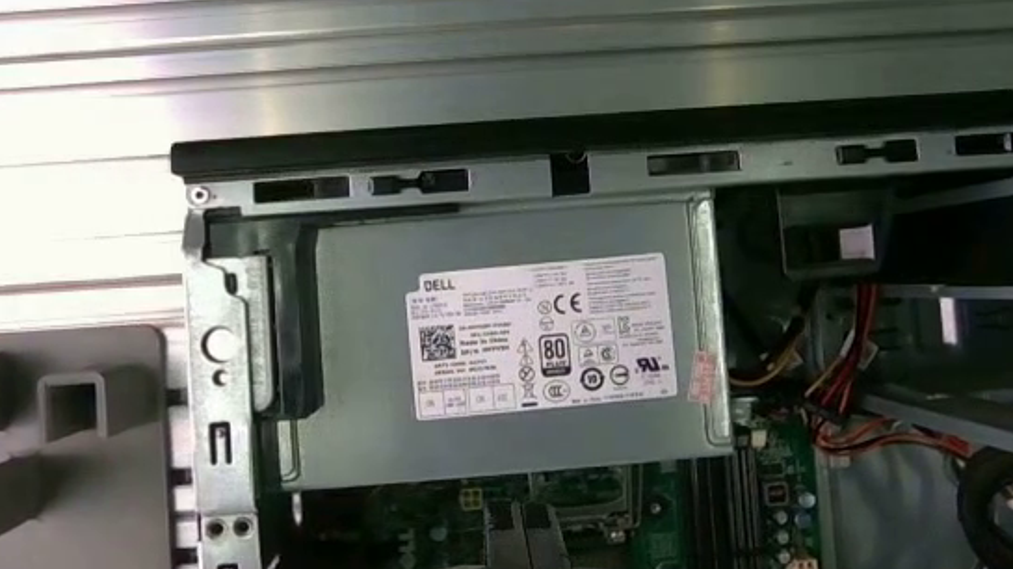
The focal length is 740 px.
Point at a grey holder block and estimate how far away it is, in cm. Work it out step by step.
Position in the image: (108, 402)
Edges: (40, 409), (154, 399)
Apparent size = √((154 − 40)² + (409 − 399)²) = 114 px
True size ≈ 5.2 cm
Distance from the camera = focal length × true size ÷ apparent size = 740 × 5.2 ÷ 114 = 33.8 cm
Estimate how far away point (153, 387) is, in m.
0.36
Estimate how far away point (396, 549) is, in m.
0.35
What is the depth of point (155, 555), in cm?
36.0
